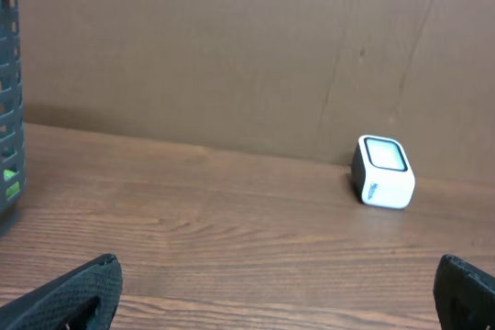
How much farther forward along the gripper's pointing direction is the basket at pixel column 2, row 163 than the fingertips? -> 0.20 m forward.
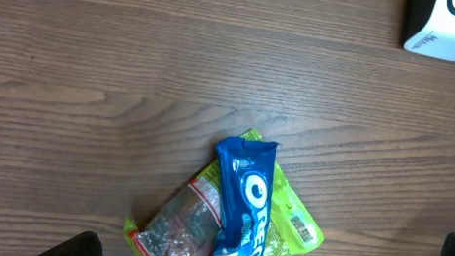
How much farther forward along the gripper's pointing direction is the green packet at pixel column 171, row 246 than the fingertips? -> 0.14 m forward.
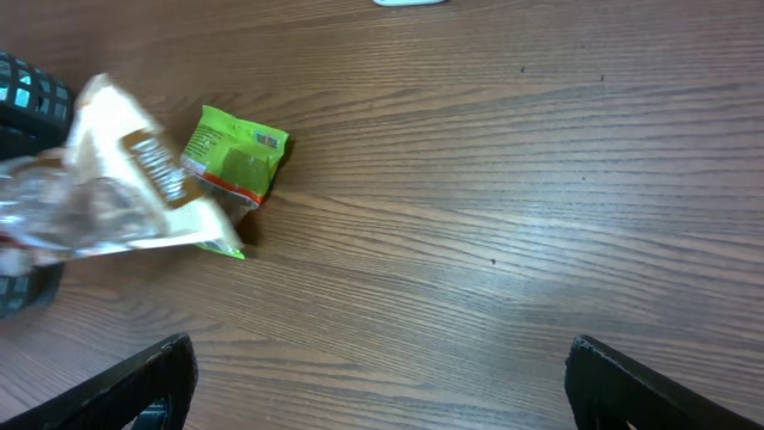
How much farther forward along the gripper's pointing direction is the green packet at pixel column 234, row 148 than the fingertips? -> 0.37 m forward.
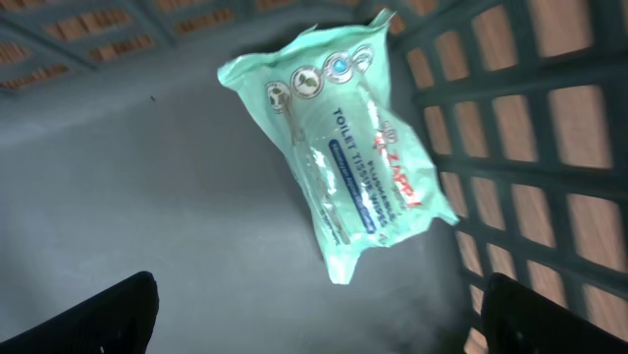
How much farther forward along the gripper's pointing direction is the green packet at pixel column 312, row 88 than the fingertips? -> 0.07 m forward.
